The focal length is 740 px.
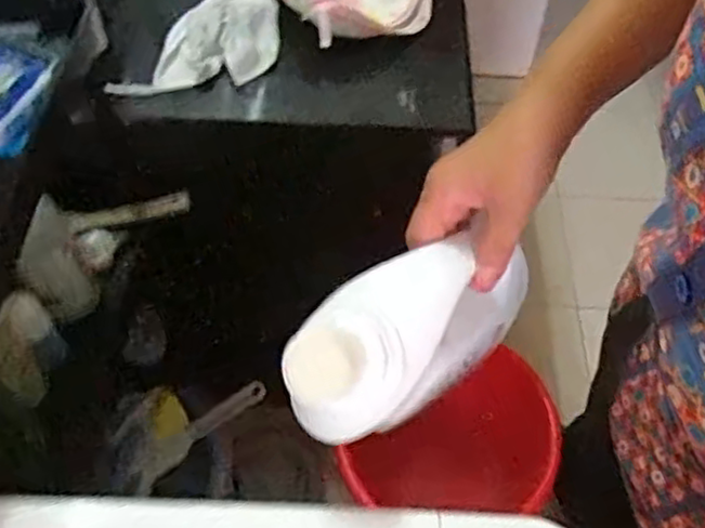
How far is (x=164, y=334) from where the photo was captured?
102.1 centimetres

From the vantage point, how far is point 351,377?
15.52 inches

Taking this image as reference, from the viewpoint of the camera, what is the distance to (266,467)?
1.137m

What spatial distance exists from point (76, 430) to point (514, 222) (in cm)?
71.7

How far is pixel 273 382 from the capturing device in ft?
3.731

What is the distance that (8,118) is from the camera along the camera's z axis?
0.596 m

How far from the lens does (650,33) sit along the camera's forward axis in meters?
0.423

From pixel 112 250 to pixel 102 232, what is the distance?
2.4 cm

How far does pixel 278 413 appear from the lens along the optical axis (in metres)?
1.141

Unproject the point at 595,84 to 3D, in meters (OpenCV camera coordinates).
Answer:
(0.147, -0.108, 0.430)

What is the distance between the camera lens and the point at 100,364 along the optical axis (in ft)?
3.338

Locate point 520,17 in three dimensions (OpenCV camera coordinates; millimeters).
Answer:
(390, -567, 1648)

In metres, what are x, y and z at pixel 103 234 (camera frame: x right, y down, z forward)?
(-0.268, -0.035, 0.854)

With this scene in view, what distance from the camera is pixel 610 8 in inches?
16.73
